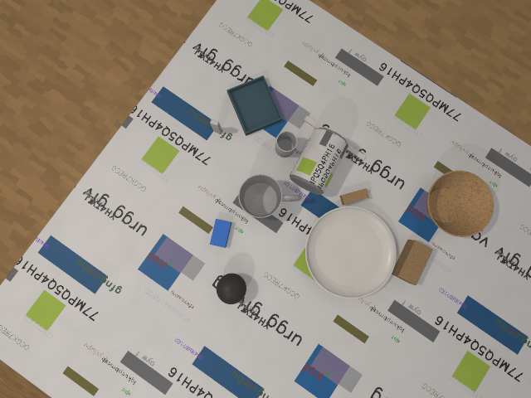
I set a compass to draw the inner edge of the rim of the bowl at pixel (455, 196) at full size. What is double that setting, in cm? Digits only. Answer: 12.0
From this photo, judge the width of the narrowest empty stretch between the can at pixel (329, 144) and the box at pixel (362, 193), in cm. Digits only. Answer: 3.9
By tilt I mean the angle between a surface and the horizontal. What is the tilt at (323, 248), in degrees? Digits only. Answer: 0
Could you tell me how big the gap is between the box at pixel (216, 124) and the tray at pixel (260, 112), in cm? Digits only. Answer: 4.0
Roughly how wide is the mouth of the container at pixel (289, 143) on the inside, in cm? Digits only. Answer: 3.7
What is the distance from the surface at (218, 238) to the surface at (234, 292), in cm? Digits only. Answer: 10.9
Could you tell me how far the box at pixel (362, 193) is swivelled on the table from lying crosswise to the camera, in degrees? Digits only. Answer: 16
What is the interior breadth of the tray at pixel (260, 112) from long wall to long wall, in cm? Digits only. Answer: 7.5
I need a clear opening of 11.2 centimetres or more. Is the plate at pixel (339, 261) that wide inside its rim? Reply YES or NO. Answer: YES
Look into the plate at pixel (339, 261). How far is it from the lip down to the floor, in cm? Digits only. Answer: 1.4
